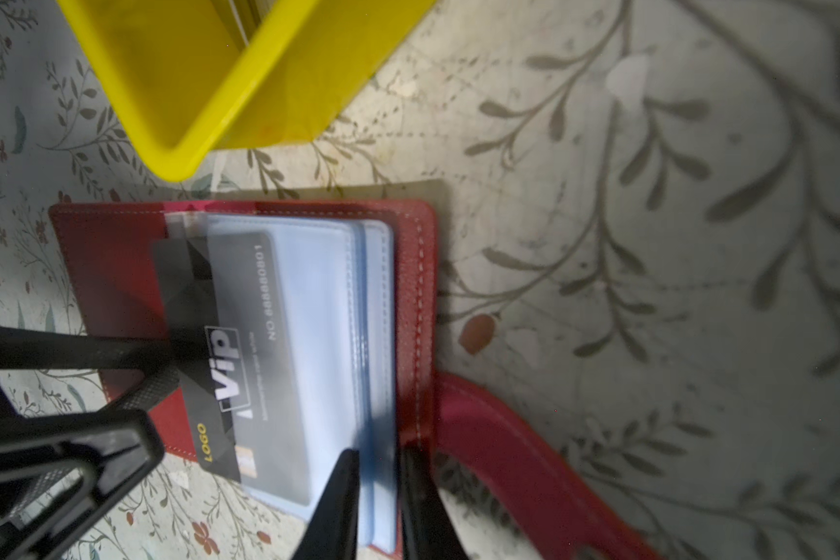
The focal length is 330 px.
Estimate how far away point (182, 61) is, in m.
0.074
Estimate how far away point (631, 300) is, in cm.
6.6
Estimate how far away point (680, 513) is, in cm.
6.9
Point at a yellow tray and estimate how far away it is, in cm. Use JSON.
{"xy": [177, 94], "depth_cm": 6.9}
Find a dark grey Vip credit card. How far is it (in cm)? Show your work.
Pixel: (223, 301)
Edges: (209, 236), (259, 489)
Span in the image = √((259 − 209)² + (489 − 236)²) = 258 px
Physical span ≈ 7.9 cm
Depth = focal length × physical span / span in the image = 330 × 7.9 / 258 = 10.1 cm
